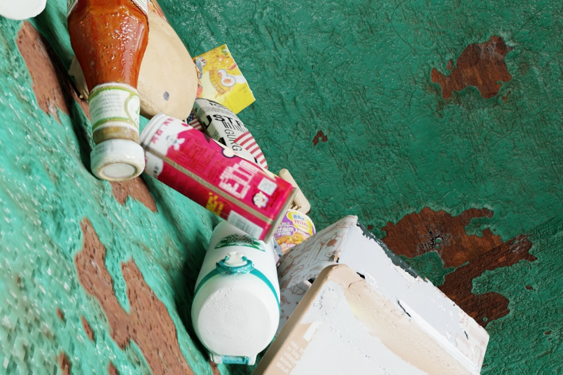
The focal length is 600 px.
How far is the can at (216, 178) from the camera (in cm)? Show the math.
Opposite edges: (141, 134), (283, 216)
Physical size across the view ≈ 13.7 cm
Size in the image = √((283 − 141)² + (216 − 134)²) = 164 px
Distance = focal length × physical size ÷ size in the image = 600 × 13.7 ÷ 164 = 50.1 cm
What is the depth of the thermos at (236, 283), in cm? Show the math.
Opposite edges: (250, 236), (218, 364)
Physical size across the view ≈ 11.0 cm
Size in the image = √((250 − 218)² + (364 − 236)²) = 132 px
Distance = focal length × physical size ÷ size in the image = 600 × 11.0 ÷ 132 = 50.0 cm
